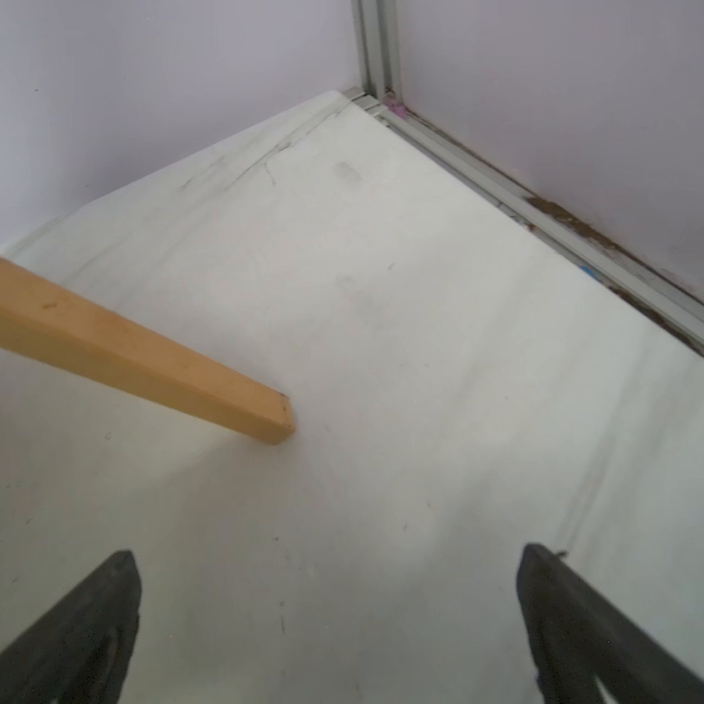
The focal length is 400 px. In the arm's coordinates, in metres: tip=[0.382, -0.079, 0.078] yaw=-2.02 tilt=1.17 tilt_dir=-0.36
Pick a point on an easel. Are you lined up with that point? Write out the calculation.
Easel: at (71, 322)
Spot straight below the gripper: (361, 613)
Error right in the image ≈ -0.067 m
Error up in the image ≈ 0.054 m
Image right, in the arm's axes = (cos(yaw), sin(yaw)) = (cos(-2.02), sin(-2.02)) = (-0.434, -0.901)
Image up, in the arm's axes = (-sin(yaw), cos(yaw)) = (0.901, -0.434)
Move = error right × image right + error up × image up = -0.067 × (-0.434, -0.901) + 0.054 × (0.901, -0.434) = (0.078, 0.037) m
New position = tip + move = (0.382, -0.079) + (0.078, 0.037) = (0.460, -0.042) m
Distance to move = √(0.078² + 0.037²) = 0.086 m
Lined up (within 0.02 m)? 0.086 ≥ 0.02, so no
